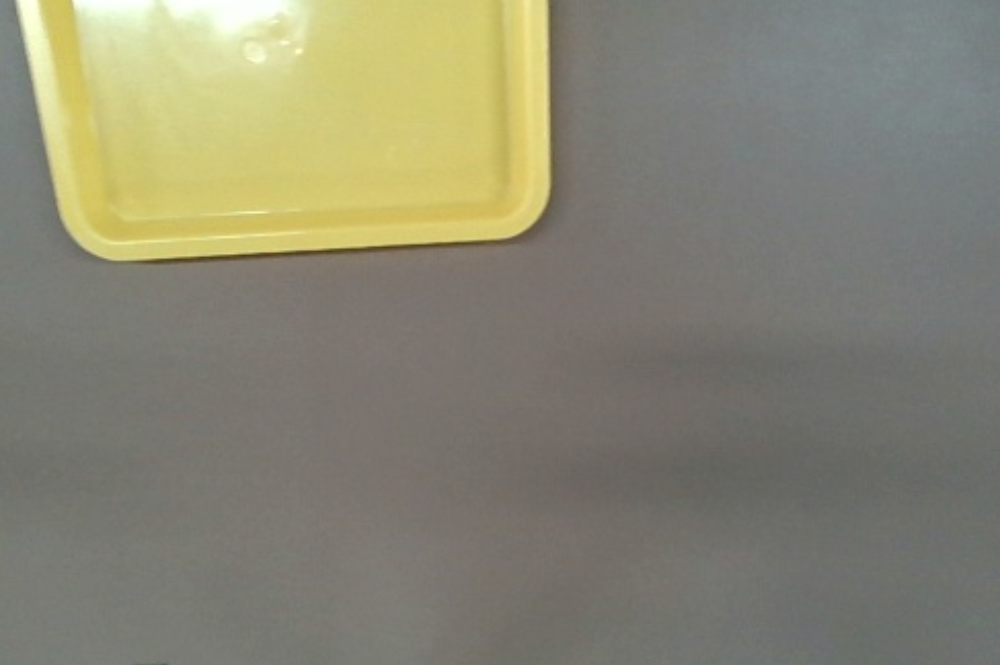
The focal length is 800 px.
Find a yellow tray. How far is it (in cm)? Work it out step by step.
Pixel: (265, 76)
Edge pixels: (34, 81), (547, 73)
Size in pixels = √((547 - 34)² + (81 - 73)²) = 513 px
Physical size ≈ 33.5 cm
Depth = focal length × physical size / size in pixels = 800 × 33.5 / 513 = 52.2 cm
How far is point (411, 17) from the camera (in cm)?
53.3
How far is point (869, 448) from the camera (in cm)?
65.0
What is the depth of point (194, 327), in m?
0.592
